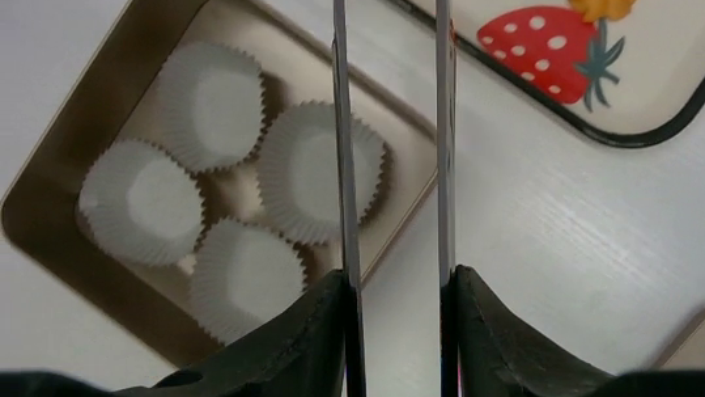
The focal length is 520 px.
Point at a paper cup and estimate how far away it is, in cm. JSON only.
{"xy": [140, 205], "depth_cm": 32.1}
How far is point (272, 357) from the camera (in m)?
0.084
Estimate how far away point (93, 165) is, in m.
0.298
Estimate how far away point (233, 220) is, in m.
0.299
